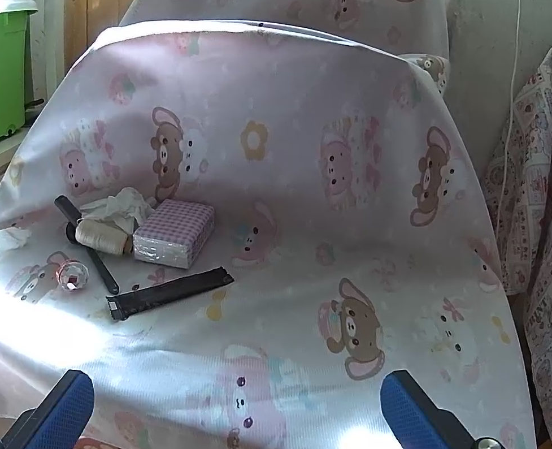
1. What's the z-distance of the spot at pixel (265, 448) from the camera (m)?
0.162
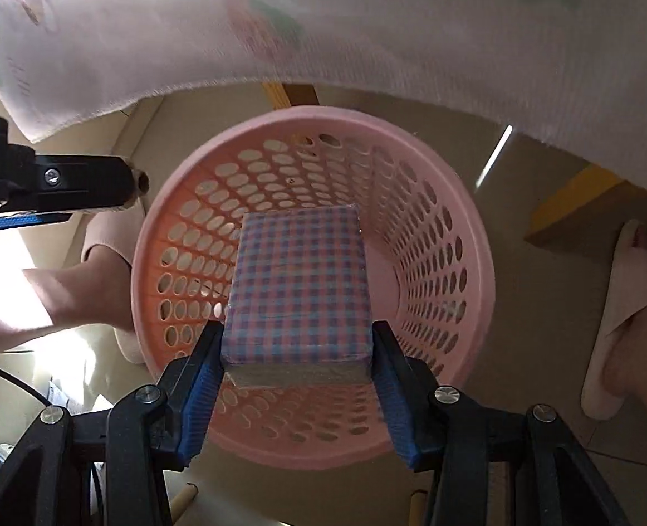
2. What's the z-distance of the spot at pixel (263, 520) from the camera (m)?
0.396
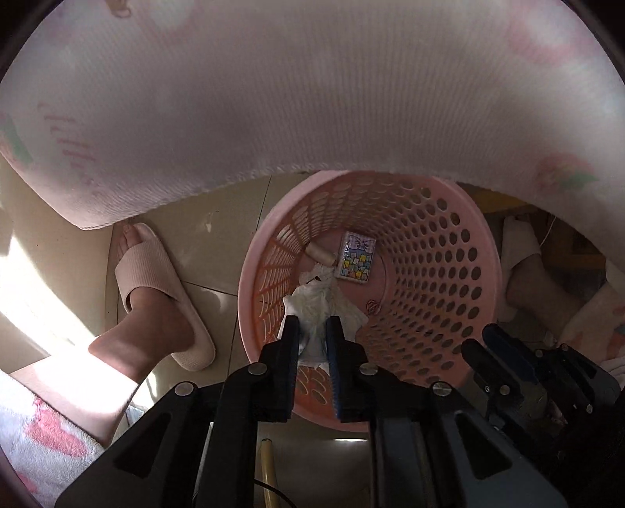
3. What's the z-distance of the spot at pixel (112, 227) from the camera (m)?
0.299
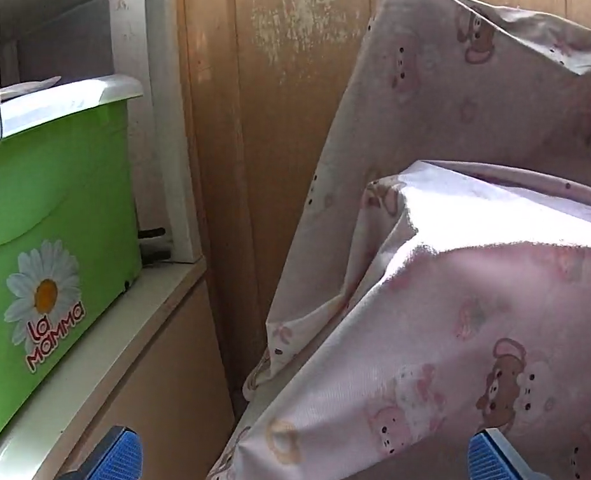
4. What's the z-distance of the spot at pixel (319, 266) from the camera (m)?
0.359
